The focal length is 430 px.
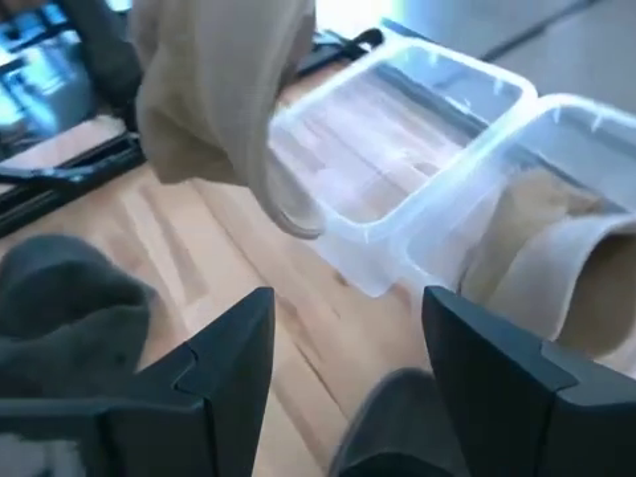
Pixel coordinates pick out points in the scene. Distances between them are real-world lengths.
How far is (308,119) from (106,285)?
1.244ft

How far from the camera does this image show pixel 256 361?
0.08 meters

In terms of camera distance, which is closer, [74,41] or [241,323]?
[241,323]

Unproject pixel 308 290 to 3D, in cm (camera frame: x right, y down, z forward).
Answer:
(-1.1, 6.0, 49.2)

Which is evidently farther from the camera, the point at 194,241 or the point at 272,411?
the point at 194,241

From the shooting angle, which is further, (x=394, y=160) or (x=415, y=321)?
(x=394, y=160)

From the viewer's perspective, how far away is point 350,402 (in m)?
0.41

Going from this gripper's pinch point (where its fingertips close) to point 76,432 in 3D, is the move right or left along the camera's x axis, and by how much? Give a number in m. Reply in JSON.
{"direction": "left", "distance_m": 0.029}

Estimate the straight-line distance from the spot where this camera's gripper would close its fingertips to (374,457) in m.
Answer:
0.28

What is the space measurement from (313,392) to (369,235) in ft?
0.55

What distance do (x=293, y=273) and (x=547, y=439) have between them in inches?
17.88

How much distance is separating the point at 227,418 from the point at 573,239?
316 millimetres

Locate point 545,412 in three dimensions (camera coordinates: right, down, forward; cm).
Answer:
(3.3, 2.5, 6.1)

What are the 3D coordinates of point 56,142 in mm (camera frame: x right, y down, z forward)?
(-444, -163, 725)

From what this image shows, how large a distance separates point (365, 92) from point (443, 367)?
661 mm

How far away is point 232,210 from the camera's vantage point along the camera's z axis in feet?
1.92

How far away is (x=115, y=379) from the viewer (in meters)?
0.44

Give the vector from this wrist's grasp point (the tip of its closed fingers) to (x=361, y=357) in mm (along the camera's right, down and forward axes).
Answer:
(33, 102, 329)

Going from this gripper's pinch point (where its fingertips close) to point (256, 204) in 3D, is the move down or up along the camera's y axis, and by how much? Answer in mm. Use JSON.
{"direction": "up", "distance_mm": 64}

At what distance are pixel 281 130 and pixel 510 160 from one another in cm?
33.3

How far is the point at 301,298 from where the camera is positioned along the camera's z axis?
488mm

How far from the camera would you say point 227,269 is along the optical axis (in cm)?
52.7

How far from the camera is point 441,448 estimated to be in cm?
34.9

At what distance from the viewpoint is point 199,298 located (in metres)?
0.51

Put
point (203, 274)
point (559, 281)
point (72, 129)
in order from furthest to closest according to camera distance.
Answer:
point (72, 129) → point (203, 274) → point (559, 281)

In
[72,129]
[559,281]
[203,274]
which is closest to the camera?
[559,281]

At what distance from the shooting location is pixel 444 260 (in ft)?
1.56
